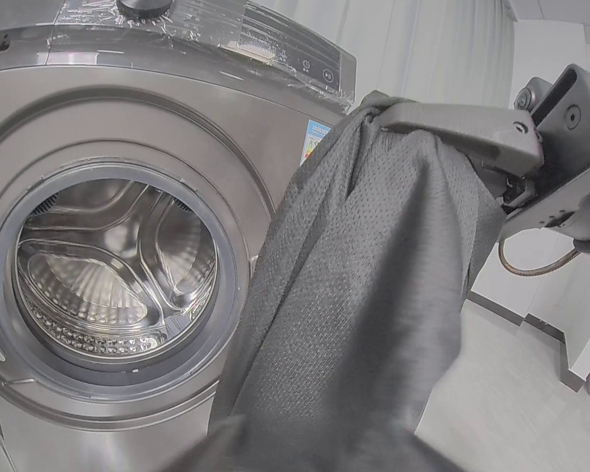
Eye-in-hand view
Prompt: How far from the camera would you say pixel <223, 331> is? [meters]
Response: Looks like 0.348 meters.

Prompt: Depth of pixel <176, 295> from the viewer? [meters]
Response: It's about 0.593 meters away.

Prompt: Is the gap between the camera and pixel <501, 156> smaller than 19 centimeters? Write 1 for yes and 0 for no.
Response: 1

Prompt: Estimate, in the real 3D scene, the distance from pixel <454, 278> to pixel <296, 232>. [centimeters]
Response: Just about 6.2 centimeters.

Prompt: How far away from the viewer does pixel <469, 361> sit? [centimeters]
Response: About 100.0 centimeters from the camera.

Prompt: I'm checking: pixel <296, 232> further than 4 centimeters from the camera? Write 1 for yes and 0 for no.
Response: 1

